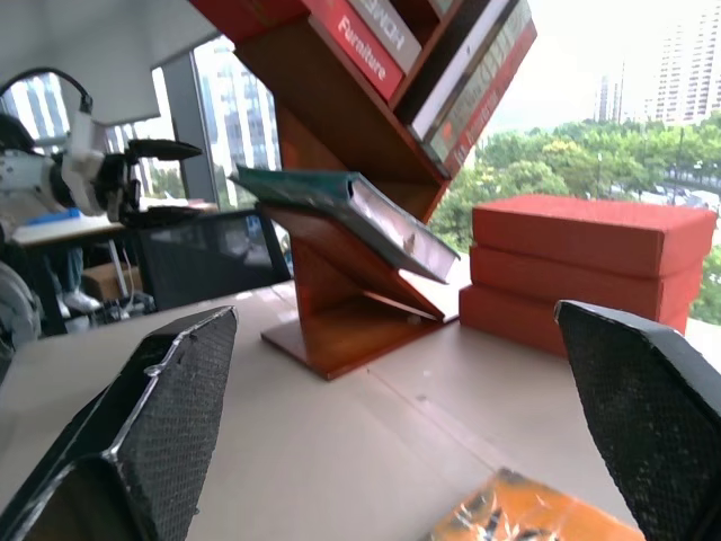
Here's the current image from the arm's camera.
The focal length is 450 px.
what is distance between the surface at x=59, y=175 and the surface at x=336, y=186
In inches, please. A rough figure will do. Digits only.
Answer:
12
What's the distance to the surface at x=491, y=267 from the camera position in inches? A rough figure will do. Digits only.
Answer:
21
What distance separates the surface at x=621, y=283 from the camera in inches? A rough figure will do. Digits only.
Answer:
17
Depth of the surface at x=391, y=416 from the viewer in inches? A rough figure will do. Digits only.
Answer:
16
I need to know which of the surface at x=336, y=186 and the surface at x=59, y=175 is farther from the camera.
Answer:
surface at x=59, y=175
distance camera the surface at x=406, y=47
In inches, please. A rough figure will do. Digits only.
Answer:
18
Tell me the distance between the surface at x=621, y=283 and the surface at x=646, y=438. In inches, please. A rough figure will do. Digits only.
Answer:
16
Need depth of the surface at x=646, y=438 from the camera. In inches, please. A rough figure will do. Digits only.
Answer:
3
